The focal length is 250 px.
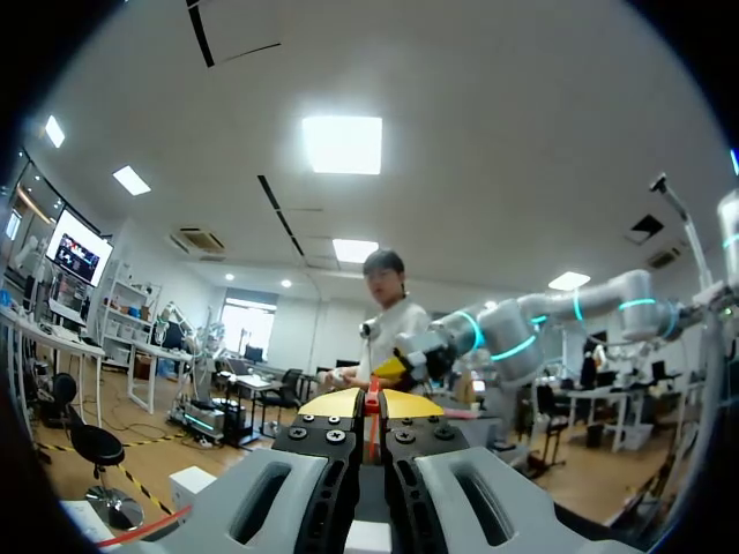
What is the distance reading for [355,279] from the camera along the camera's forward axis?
4.206m

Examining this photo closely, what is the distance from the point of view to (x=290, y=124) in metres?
1.465

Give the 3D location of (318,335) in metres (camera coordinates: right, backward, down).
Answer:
(-1.212, -5.033, 1.063)

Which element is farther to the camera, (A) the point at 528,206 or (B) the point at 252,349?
(B) the point at 252,349

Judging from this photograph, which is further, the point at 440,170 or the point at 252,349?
the point at 252,349

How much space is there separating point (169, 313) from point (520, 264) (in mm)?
4545

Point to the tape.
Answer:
[372,403]

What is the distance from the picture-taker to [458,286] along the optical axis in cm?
414.9

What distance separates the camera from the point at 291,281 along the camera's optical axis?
4473mm

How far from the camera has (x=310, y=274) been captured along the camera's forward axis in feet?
13.517

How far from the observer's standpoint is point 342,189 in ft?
7.245

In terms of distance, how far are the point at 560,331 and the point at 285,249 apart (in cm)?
628.7

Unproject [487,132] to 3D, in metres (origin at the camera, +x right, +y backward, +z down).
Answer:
(0.821, -1.391, -1.118)

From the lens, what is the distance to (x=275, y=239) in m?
3.191

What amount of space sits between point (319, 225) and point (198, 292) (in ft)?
13.296

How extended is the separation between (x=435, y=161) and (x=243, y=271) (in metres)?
3.987

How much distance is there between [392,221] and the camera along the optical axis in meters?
2.641
